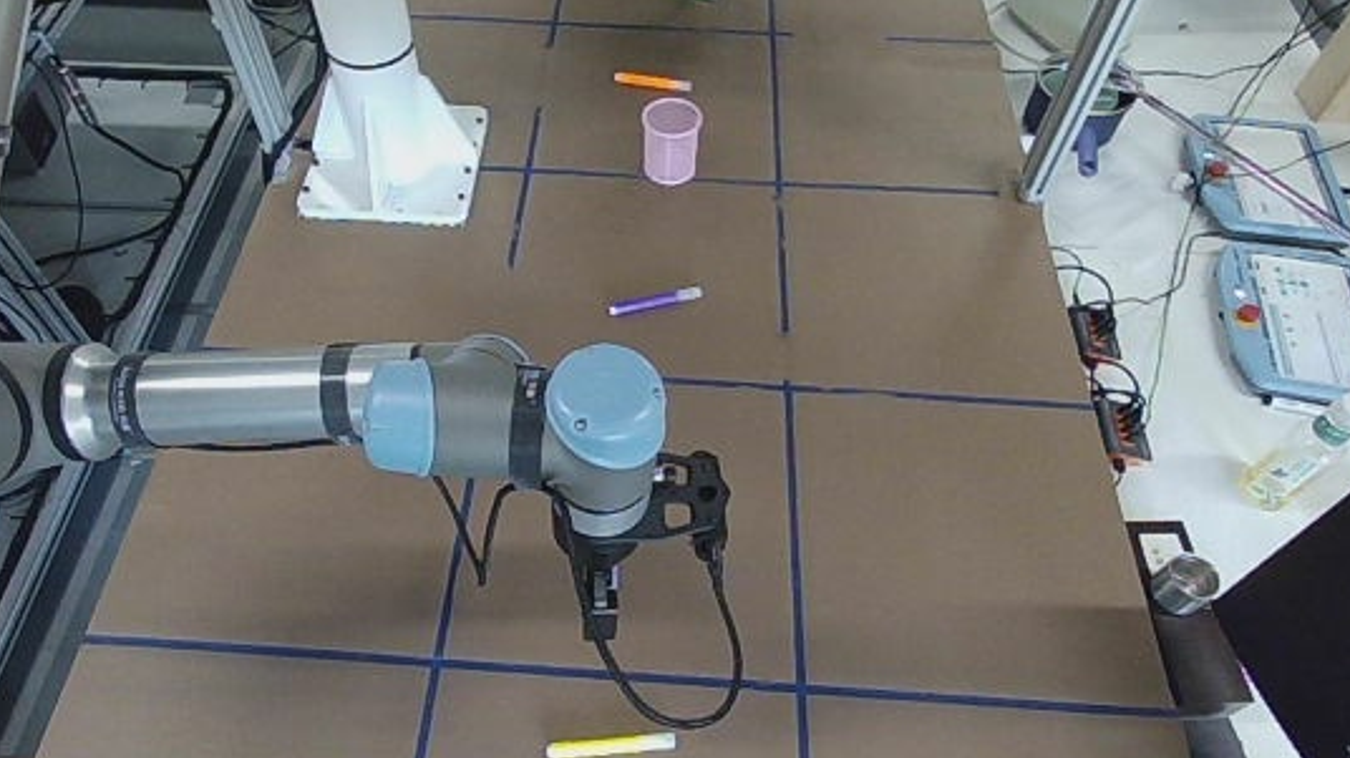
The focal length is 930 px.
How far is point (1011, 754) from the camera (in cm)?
96.8
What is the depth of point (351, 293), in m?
1.34
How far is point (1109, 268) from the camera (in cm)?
150.1
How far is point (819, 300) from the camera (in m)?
1.33
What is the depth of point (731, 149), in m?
1.51
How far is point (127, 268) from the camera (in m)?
2.34
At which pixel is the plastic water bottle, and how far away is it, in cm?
(1298, 454), 118.1 cm
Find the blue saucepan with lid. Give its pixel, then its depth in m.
(1117, 91), 1.625 m
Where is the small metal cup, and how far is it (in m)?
(1185, 585), 1.088 m
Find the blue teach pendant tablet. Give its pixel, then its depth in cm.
(1240, 169), 155.4 cm
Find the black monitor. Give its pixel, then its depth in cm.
(1326, 630), 85.7 cm
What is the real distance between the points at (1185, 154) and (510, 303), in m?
1.24
